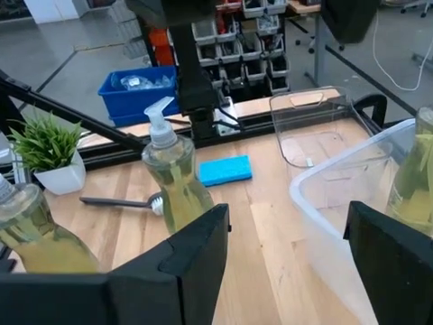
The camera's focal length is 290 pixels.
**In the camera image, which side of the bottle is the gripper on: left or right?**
right

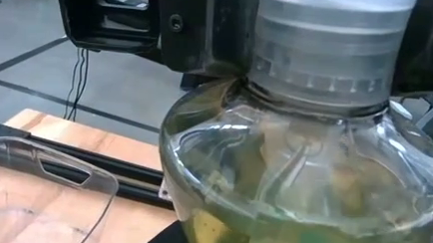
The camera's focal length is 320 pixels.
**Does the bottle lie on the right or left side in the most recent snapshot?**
right

